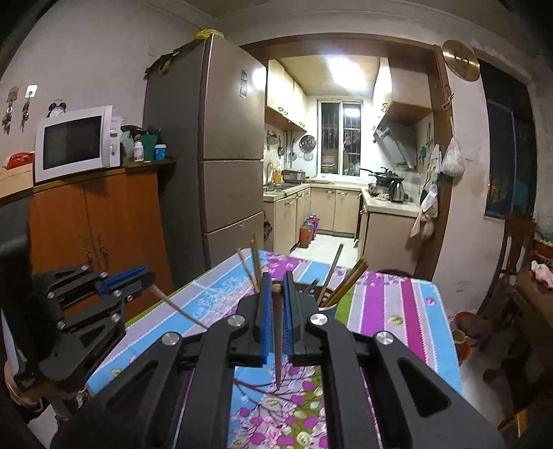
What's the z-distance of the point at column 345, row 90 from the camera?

107.8 inches

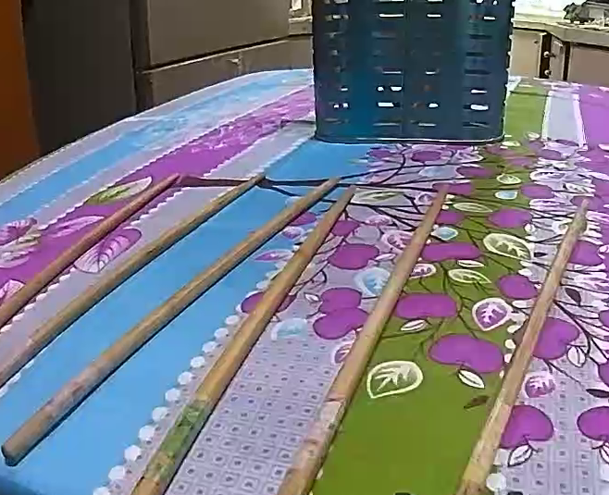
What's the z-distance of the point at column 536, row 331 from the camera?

7.4 inches

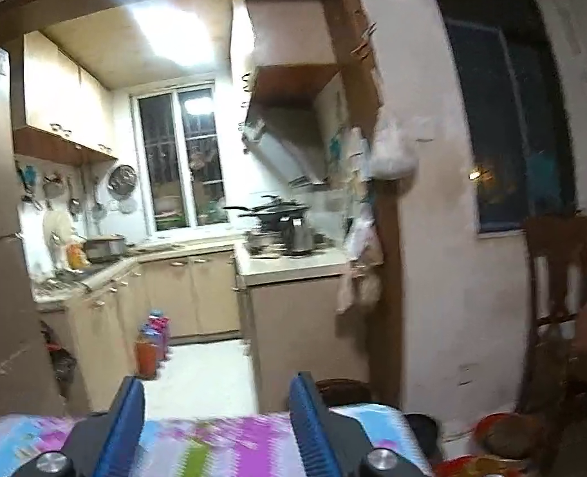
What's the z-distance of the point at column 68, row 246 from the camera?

104.9 inches

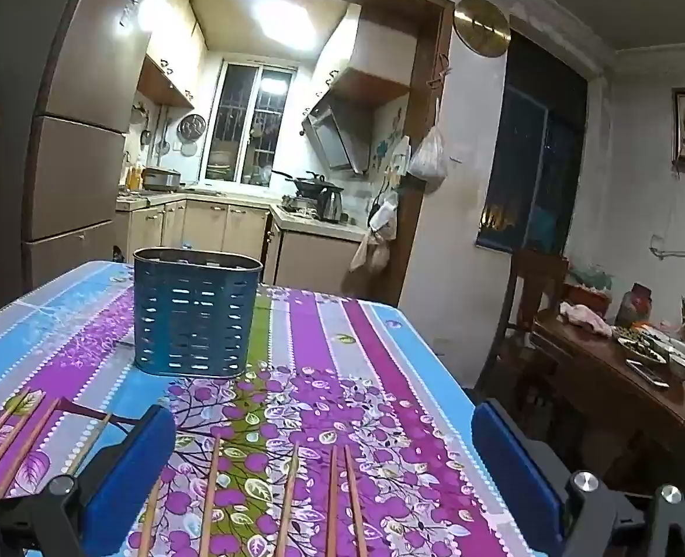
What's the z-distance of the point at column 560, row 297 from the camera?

74.1 inches

